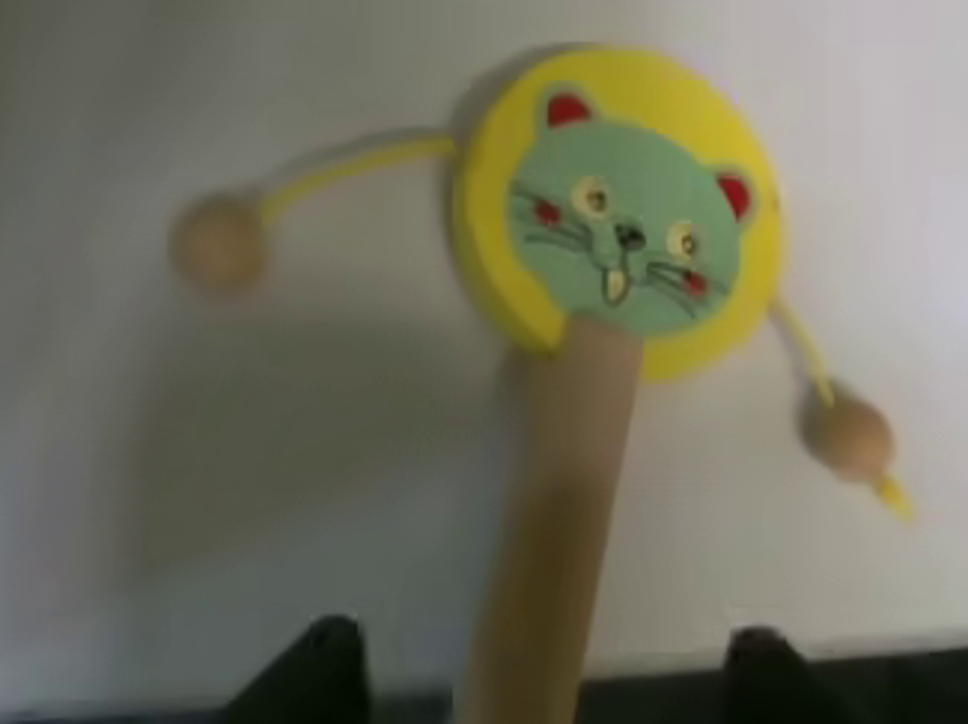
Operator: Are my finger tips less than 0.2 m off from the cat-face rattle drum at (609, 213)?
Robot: yep
